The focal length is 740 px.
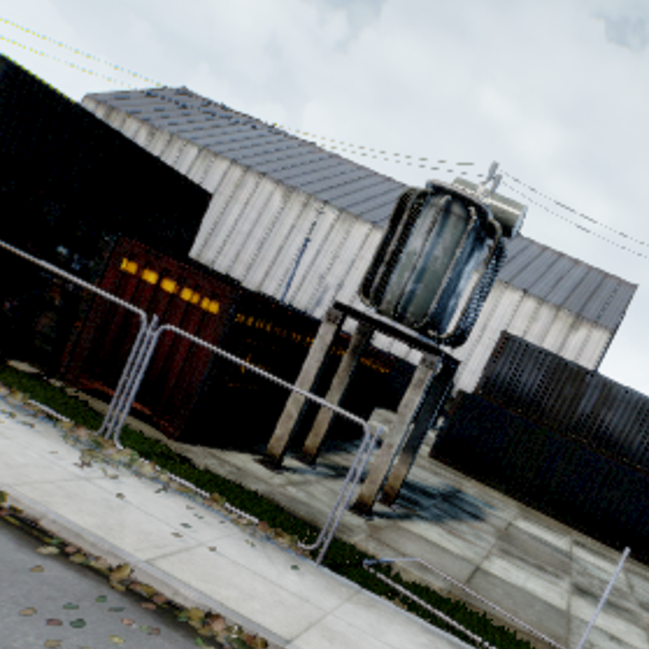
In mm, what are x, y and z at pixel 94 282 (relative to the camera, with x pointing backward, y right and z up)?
(-15094, -4207, 624)

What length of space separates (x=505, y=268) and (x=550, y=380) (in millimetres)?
30117

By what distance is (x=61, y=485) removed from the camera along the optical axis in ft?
31.2

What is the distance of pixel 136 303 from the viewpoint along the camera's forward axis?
48.5ft

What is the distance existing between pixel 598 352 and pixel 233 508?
47.6 m

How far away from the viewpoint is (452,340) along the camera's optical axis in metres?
15.4

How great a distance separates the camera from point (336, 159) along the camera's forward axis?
73.8 meters

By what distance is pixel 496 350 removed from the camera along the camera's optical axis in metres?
31.3

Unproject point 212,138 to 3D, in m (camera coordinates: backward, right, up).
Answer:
(-69.31, -8.85, 14.84)

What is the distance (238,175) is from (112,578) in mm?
58856

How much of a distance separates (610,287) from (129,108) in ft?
142

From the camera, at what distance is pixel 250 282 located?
6149 centimetres

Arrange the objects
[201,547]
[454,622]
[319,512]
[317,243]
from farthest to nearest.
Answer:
1. [317,243]
2. [319,512]
3. [454,622]
4. [201,547]

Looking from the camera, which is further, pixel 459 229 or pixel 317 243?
pixel 317 243

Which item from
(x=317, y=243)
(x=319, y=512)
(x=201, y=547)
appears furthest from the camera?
(x=317, y=243)

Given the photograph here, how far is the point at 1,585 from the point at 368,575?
5.69 m

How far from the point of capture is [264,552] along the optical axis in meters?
10.00

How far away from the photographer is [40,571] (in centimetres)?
745

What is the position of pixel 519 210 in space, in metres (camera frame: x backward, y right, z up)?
(-17.09, 4.43, 2.44)

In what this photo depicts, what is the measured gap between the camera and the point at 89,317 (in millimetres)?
15024

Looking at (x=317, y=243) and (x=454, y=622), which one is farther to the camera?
(x=317, y=243)

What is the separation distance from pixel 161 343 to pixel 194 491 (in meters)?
4.16
